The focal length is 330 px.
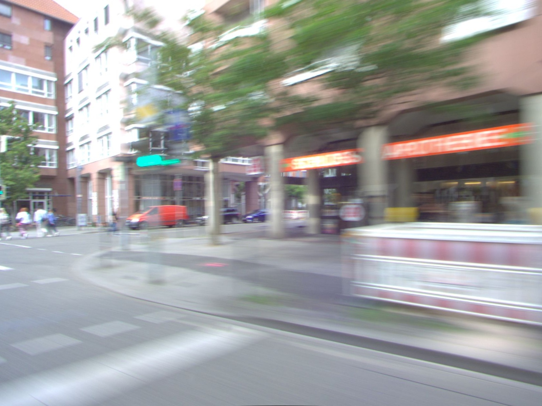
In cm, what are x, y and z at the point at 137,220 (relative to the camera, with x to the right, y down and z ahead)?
(-1029, 131, 2584)

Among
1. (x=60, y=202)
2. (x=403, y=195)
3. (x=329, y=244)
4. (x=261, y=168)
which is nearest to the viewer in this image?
(x=329, y=244)

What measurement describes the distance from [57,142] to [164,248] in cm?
3111

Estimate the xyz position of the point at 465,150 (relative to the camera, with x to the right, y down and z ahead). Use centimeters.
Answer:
(584, -151, 986)

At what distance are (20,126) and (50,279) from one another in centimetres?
2956

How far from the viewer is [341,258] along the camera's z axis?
935cm

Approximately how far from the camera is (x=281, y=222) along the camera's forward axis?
15159 mm

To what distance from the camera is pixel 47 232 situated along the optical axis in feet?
64.4

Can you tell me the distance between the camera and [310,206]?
1727 cm

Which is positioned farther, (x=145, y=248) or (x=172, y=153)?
(x=145, y=248)

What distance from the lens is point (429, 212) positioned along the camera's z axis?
966 centimetres

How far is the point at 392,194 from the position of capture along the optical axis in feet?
47.5

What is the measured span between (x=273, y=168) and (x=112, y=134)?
1981 centimetres

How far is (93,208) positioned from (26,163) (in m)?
6.70

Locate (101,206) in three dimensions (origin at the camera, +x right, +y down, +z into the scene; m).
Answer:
(-15.72, 0.29, 31.35)

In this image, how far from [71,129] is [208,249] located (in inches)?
1304

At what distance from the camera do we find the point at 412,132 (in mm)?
13336

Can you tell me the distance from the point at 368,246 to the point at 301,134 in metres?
5.59

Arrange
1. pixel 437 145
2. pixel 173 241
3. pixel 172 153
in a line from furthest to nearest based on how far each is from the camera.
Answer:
pixel 173 241 > pixel 437 145 > pixel 172 153

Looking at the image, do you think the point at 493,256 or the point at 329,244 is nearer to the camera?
the point at 493,256

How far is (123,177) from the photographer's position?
1272 centimetres

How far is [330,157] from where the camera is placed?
43.5 ft

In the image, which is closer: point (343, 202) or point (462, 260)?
point (462, 260)
